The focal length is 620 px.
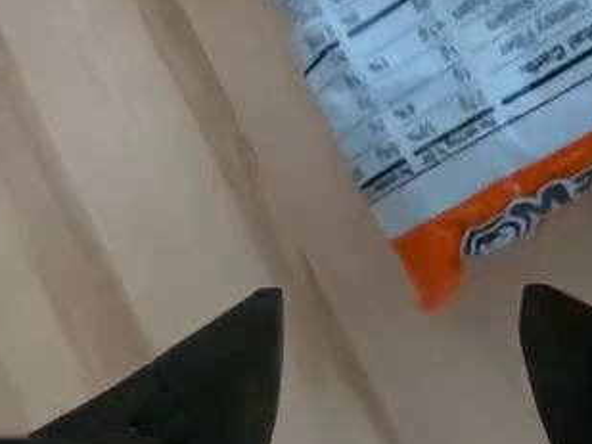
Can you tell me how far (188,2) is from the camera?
139 millimetres

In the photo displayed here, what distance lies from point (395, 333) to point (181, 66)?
3.01 inches

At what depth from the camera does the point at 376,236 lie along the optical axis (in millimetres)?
130

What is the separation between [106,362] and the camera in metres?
0.160

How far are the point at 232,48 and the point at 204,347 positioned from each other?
0.078 metres

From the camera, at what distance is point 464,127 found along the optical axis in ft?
0.299

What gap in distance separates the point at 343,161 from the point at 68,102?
2.82 inches

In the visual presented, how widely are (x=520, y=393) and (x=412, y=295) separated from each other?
0.096ft

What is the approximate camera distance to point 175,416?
0.206 ft

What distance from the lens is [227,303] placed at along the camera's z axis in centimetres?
14.5

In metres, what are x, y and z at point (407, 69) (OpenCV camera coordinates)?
(0.017, -0.023, 0.093)

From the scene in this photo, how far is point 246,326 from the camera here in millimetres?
87

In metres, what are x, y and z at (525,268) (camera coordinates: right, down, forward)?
(0.046, 0.009, 0.120)

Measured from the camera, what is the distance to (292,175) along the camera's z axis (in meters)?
0.135

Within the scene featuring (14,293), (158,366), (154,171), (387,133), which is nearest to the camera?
(158,366)

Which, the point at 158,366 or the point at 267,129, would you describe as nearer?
the point at 158,366

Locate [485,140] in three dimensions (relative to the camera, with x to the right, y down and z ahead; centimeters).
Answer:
(2.8, -1.2, 9.0)

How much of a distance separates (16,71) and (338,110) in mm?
99

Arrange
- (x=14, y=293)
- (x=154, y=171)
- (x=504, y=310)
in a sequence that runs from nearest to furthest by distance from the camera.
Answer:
(x=504, y=310)
(x=154, y=171)
(x=14, y=293)

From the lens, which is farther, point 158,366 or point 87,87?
point 87,87

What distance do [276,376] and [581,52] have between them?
0.066m

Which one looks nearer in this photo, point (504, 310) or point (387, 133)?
point (387, 133)

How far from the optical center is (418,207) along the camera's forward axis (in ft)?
0.315
